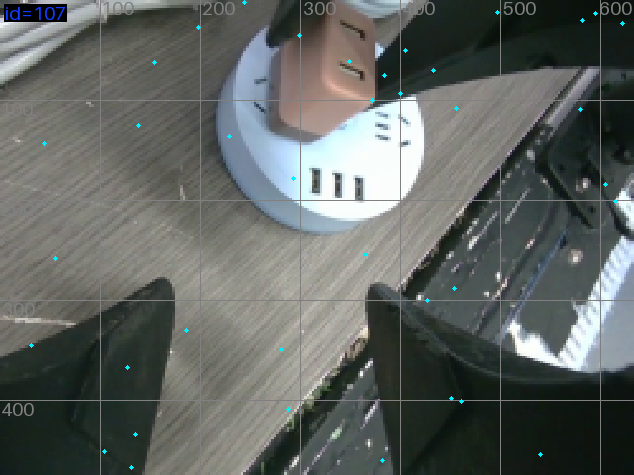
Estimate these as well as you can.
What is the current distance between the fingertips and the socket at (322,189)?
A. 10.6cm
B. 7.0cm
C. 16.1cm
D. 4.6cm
B

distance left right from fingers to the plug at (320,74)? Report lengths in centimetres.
Right 1.9cm

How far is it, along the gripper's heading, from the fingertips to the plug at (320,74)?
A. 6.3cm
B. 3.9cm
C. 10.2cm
A

